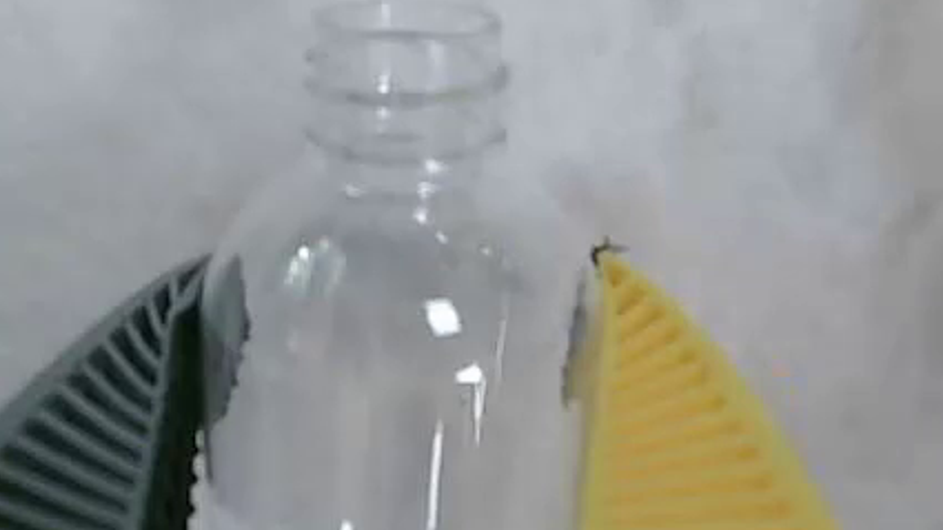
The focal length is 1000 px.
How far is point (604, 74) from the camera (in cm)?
12.7
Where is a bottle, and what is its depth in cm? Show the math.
Position in the image: (451, 278)
Edge pixels: (201, 325), (569, 347)
Apparent size = √((569 − 201)² + (347 − 325)²) = 369 px
Real size ≈ 4.8 cm
Depth = focal length × real size ÷ apparent size = 1000 × 4.8 ÷ 369 = 13.0 cm
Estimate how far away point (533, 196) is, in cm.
13.2
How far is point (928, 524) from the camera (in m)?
0.13
